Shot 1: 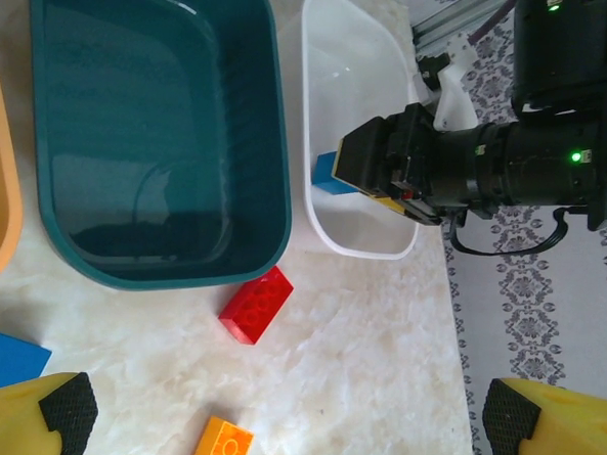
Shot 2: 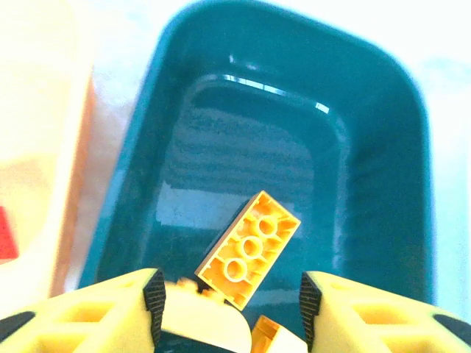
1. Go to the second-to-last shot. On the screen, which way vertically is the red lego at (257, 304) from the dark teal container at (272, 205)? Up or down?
Down.
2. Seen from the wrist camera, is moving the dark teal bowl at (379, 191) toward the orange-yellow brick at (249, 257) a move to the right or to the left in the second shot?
Left.
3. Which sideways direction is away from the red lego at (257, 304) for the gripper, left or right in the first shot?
Right.
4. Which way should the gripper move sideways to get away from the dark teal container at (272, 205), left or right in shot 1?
Right.
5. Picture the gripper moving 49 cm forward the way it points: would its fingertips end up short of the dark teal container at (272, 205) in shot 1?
No.
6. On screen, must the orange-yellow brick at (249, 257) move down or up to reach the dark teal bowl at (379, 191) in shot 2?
Up.
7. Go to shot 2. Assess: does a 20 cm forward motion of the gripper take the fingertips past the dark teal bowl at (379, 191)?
Yes.
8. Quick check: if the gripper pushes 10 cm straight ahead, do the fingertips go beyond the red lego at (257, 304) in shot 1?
No.
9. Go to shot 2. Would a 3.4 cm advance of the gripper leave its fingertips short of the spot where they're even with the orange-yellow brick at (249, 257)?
Yes.
